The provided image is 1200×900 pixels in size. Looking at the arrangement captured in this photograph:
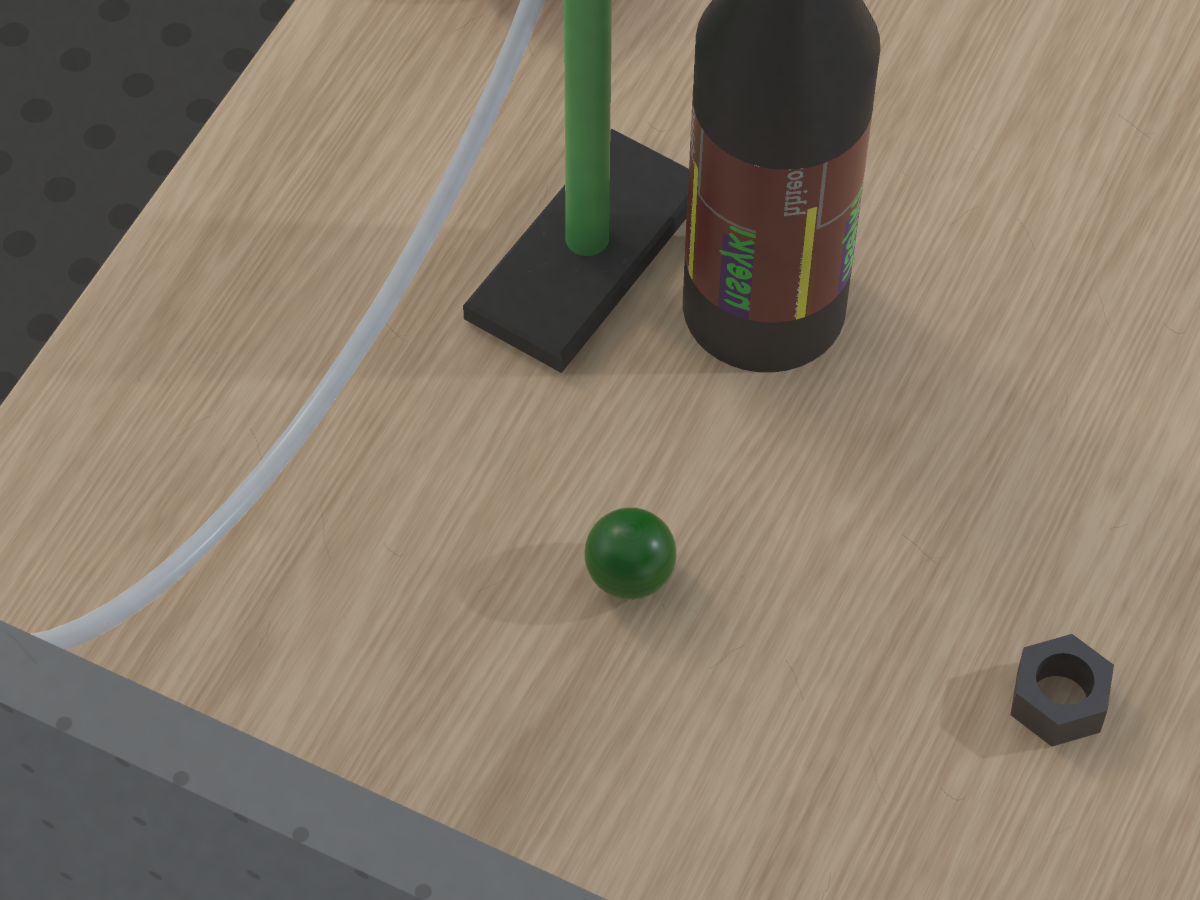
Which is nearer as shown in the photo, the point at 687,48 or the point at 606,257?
the point at 606,257

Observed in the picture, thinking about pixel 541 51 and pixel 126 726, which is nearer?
pixel 126 726

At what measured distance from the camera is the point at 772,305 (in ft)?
4.266

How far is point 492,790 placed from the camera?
1231 millimetres

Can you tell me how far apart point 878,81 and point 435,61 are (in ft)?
0.712

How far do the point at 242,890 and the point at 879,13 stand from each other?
0.802 m

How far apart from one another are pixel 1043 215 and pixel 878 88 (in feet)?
0.351

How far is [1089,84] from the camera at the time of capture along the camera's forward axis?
1437 millimetres

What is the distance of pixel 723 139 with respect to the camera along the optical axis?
1.218m

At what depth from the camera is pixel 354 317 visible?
136.0 cm

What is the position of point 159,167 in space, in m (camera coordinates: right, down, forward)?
(-0.351, -0.225, 2.345)

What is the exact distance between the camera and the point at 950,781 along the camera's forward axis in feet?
4.049

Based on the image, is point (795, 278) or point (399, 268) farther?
point (795, 278)

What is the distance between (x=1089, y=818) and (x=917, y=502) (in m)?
0.166

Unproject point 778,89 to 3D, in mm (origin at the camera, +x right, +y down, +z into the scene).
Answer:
(72, -145, 1182)

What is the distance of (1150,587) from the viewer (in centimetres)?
128.5

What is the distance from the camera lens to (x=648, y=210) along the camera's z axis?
1376 millimetres
